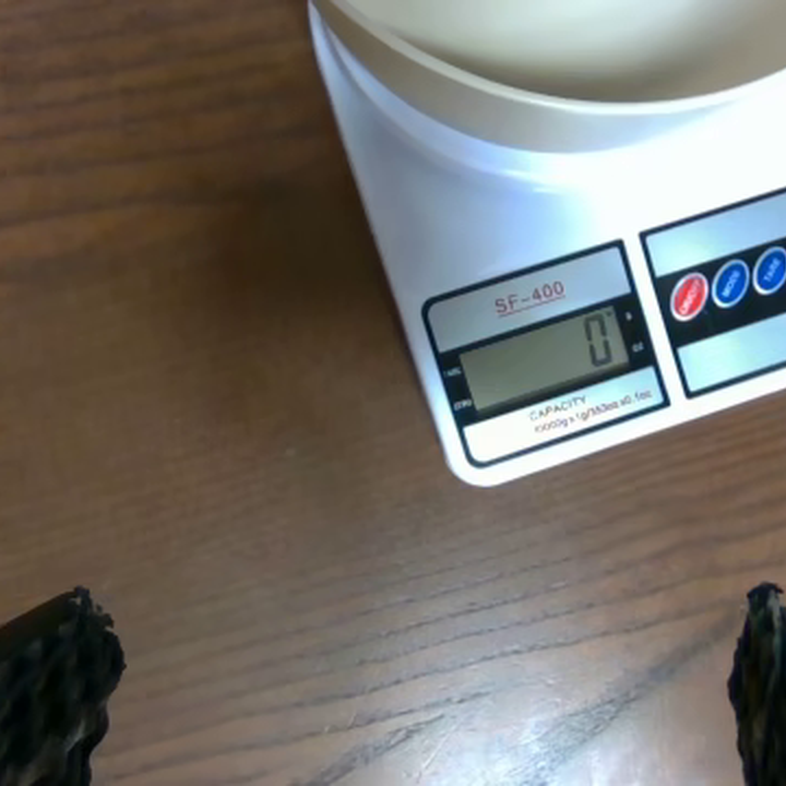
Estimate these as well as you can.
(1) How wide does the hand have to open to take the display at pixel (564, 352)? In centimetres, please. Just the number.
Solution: 1.9
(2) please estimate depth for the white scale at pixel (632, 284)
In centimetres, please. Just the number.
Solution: 22.4
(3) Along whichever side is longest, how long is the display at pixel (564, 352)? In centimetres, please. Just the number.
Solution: 5.1
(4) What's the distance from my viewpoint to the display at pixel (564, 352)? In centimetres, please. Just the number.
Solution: 22.3
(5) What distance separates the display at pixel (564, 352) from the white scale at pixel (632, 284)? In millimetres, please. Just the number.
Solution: 30
